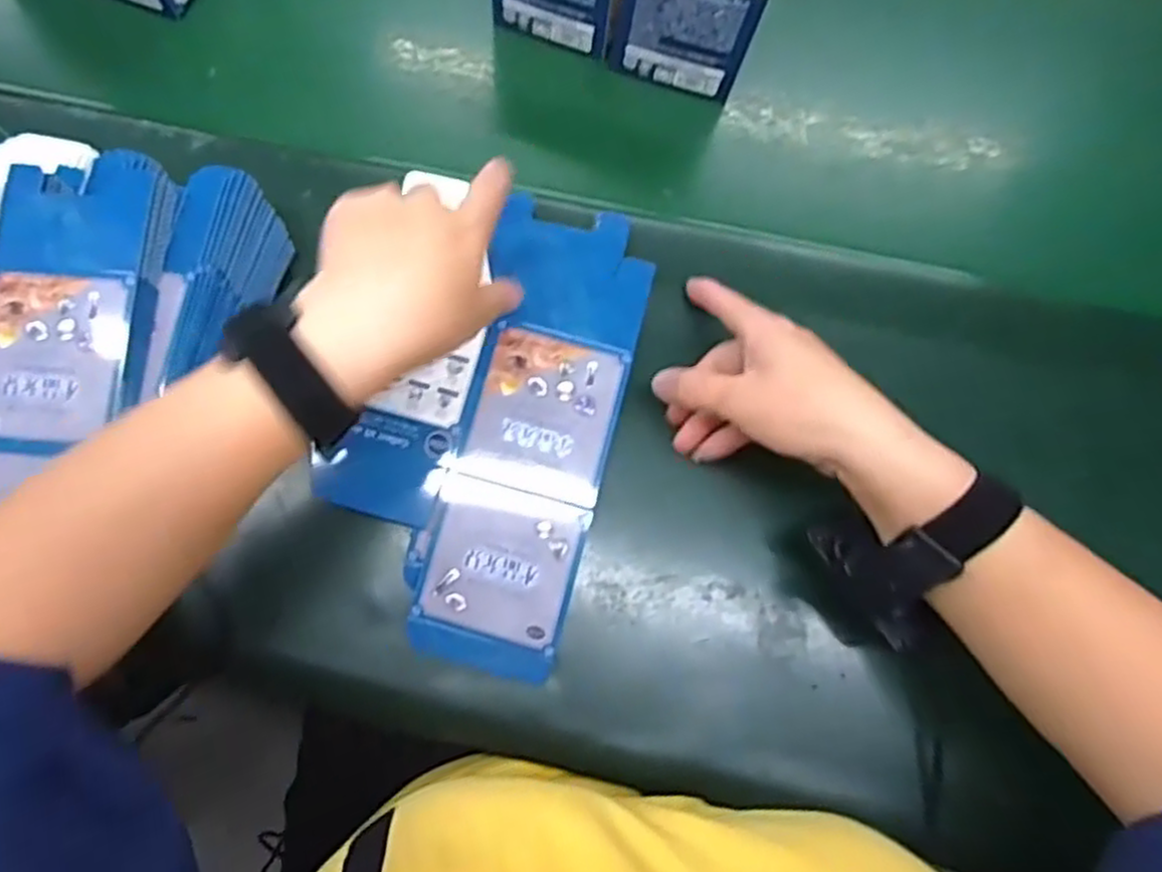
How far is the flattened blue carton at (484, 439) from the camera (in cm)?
41.5
